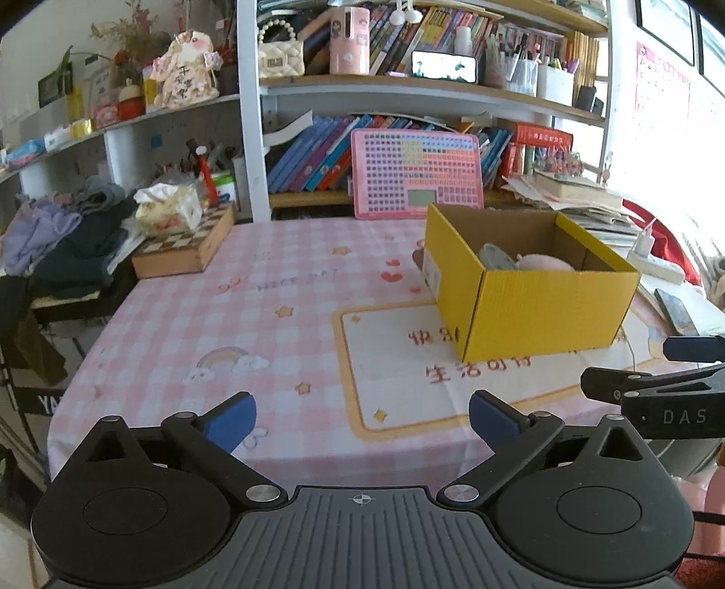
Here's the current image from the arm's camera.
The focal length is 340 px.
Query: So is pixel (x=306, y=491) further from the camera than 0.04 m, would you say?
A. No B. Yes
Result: B. Yes
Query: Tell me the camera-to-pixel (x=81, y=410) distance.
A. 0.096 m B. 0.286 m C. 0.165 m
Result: B. 0.286 m
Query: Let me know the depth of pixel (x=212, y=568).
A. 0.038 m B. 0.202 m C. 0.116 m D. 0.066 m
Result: A. 0.038 m
